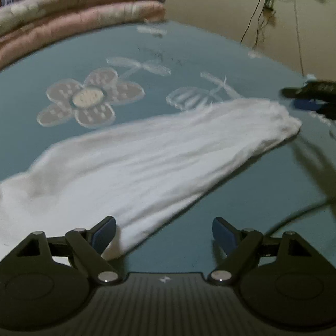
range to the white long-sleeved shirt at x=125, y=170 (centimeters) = 19.8
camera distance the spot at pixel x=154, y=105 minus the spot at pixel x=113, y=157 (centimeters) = 7.8
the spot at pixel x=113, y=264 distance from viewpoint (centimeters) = 14.9
